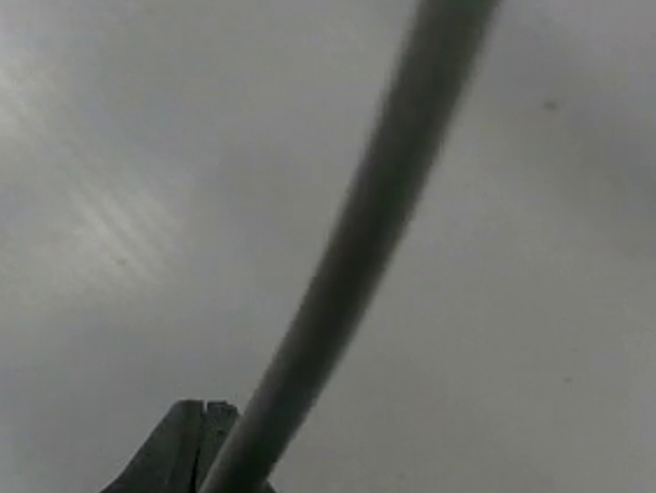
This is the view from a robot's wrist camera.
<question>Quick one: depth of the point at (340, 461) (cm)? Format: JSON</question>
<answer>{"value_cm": 24}</answer>
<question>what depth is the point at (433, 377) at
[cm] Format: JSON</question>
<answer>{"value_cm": 25}</answer>
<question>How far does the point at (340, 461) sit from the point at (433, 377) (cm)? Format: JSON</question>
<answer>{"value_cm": 3}</answer>
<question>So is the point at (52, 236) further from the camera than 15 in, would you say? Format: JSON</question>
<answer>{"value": false}</answer>
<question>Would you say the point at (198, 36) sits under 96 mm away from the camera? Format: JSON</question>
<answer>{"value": false}</answer>
